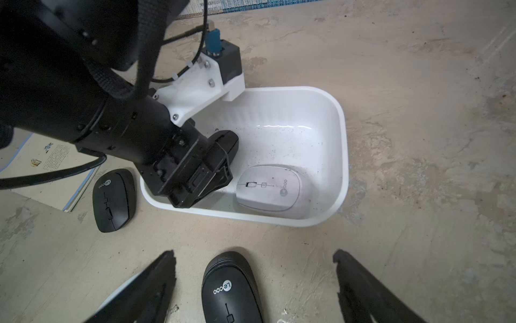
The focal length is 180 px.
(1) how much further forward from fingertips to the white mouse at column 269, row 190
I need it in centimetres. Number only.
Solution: 12.4
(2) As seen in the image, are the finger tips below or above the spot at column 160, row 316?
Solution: above
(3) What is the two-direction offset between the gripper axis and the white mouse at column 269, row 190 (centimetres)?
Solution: 1.6 to the right, then 4.5 down
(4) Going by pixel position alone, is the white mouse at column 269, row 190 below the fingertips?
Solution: no
